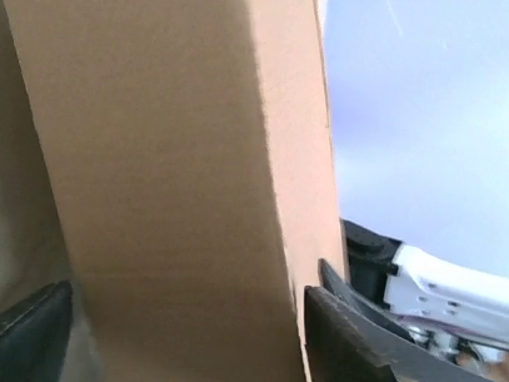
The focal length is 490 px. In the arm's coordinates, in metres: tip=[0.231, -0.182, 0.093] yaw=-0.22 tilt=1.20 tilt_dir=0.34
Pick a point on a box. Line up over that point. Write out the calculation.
Box: pixel (166, 30)
Going straight down, the gripper lands at: (184, 290)
Gap right in the image ≈ -0.009 m
Gap up in the image ≈ 0.073 m
Image right, in the arm's axes = (cos(yaw), sin(yaw)) = (cos(-0.22), sin(-0.22)) = (0.976, -0.218)
Image up, in the arm's axes = (-sin(yaw), cos(yaw)) = (0.218, 0.976)
Move = gap right × image right + gap up × image up = -0.009 × (0.976, -0.218) + 0.073 × (0.218, 0.976) = (0.007, 0.073) m
New position = tip + move = (0.231, -0.182) + (0.007, 0.073) = (0.238, -0.109) m
Distance to move = √(0.007² + 0.073²) = 0.073 m
Lined up to begin with (within 0.02 m)? 0.073 ≥ 0.02, so no
